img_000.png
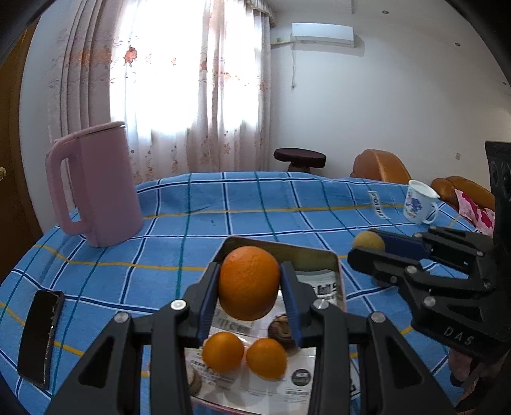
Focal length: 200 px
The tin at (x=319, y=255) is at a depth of 9.3 inches.
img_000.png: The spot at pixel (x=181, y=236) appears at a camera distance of 12.9 inches.
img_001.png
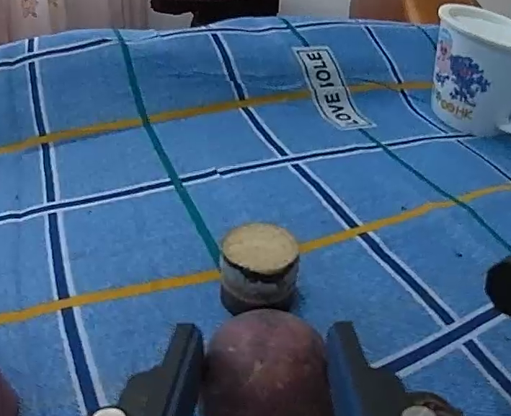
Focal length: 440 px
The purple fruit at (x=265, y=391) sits 4.2 inches from the camera.
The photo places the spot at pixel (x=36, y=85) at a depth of 11.8 inches.
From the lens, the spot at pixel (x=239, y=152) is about 11.6 inches away.
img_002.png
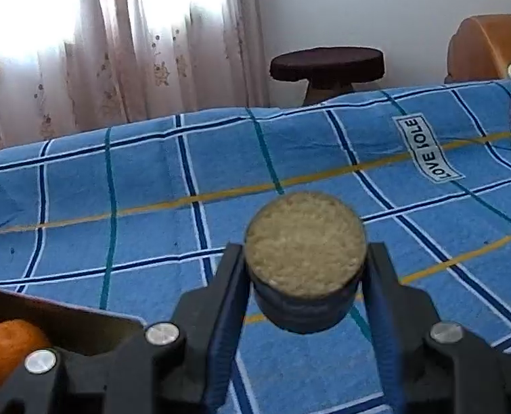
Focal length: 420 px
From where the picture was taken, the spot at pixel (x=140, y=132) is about 16.2 inches away.
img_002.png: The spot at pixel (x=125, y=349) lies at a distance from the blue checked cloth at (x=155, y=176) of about 12.6 inches.
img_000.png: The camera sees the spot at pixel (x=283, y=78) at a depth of 81.2 inches.
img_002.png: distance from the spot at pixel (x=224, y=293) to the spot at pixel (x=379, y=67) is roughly 81.8 inches
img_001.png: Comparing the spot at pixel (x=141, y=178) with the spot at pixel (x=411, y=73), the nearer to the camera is the spot at pixel (x=141, y=178).
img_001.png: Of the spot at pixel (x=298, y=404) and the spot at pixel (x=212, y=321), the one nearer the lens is the spot at pixel (x=298, y=404).
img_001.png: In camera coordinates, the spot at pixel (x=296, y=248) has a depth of 7.2 inches.
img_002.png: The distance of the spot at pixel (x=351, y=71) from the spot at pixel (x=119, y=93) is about 45.4 inches.
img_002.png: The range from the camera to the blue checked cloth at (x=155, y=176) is 15.2 inches.
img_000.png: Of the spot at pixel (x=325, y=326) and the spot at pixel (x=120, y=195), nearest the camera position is the spot at pixel (x=325, y=326).
